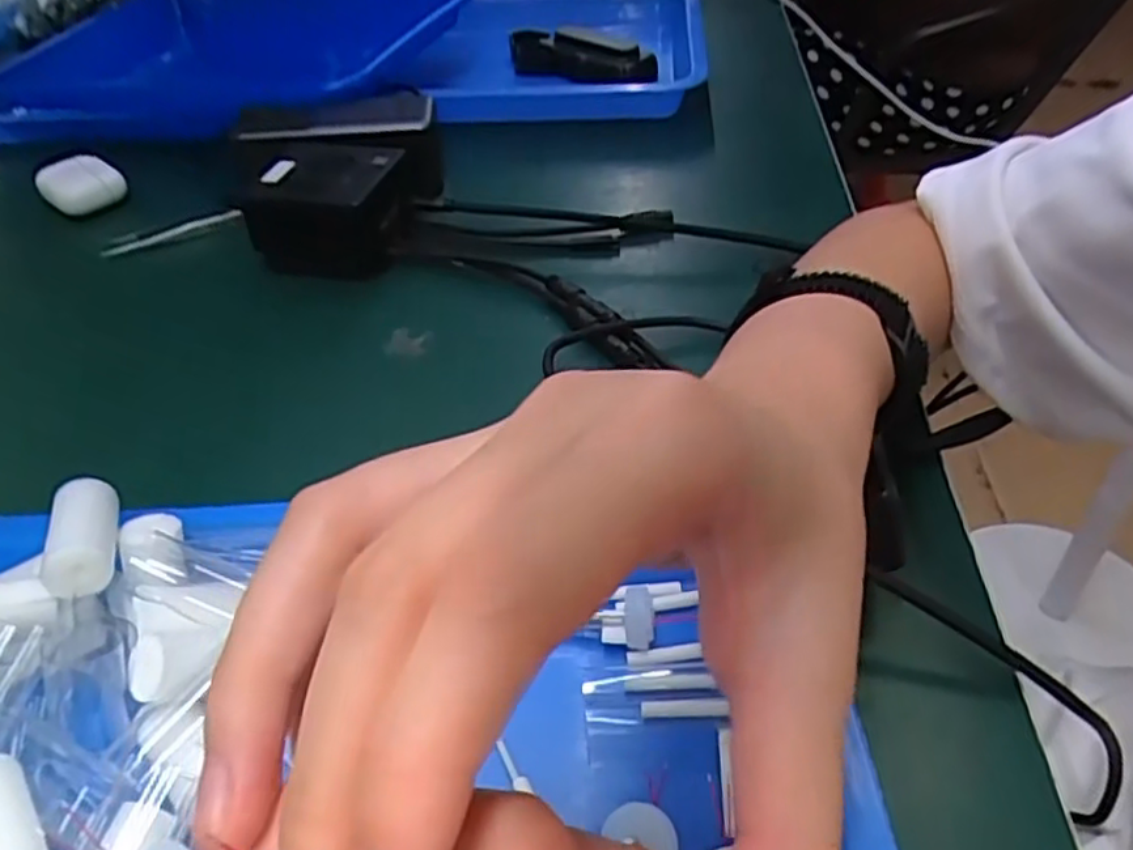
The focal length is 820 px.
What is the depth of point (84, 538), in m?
0.261
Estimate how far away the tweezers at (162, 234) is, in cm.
51.3
